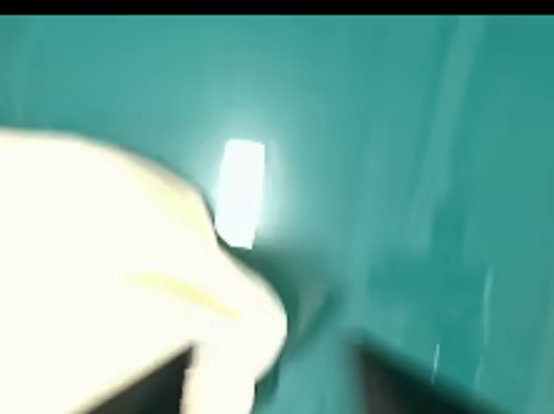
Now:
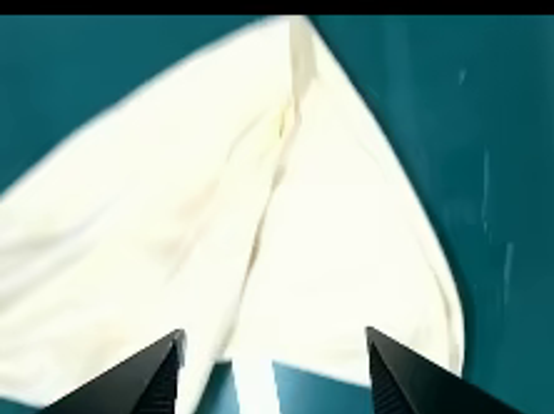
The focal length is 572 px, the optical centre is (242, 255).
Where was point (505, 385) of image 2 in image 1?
out of view
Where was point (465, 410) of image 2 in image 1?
on the gripper
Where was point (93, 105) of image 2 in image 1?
out of view
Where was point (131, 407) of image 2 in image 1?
on the gripper
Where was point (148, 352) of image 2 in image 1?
on the gripper
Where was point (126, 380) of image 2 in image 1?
on the gripper
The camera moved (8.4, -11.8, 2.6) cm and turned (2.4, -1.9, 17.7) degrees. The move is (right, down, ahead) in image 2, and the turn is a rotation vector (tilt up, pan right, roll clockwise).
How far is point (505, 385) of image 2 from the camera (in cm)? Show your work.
Match in image 1: out of view, so can't triangulate
Depth ≈ 30.2 cm
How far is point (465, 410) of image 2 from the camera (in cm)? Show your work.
Match in image 1: it moves with the camera, so can't triangulate
Depth ≈ 11.1 cm
